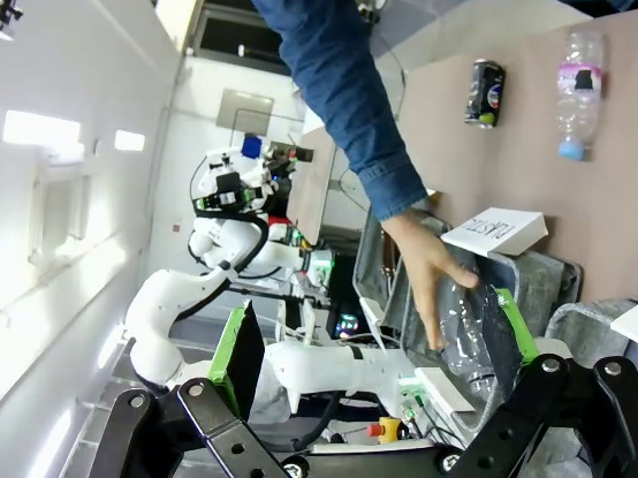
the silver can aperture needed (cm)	5
